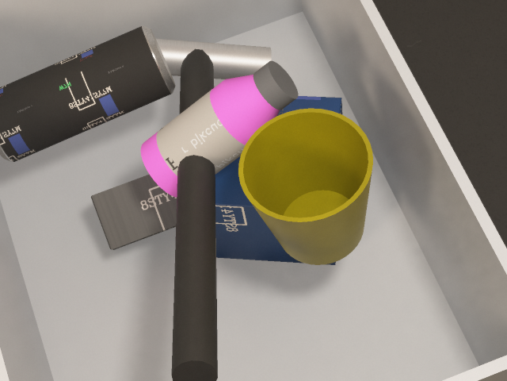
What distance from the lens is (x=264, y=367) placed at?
808 millimetres

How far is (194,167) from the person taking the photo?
0.733 m

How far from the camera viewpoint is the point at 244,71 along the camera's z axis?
0.853m

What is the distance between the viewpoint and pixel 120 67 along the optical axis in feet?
2.600

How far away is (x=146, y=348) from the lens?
823 millimetres

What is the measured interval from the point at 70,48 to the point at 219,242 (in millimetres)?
199

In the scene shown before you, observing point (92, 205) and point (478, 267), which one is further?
point (92, 205)

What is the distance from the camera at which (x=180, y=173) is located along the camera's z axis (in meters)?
0.738

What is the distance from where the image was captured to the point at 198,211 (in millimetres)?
699

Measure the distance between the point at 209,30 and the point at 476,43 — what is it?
21.9 cm

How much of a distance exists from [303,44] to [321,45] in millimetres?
17

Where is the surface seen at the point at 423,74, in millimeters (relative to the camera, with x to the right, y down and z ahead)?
(138, -94, 916)

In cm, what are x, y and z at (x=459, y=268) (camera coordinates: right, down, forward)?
(13.6, 5.2, 74.9)

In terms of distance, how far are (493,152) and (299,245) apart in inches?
9.42

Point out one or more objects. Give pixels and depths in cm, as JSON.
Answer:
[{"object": "hammer", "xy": [200, 208], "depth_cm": 70.2}, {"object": "bottle", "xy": [218, 123], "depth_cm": 73.3}]

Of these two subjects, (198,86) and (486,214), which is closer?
(486,214)

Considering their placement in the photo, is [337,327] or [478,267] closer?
[478,267]

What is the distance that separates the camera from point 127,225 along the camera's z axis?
82.5 centimetres
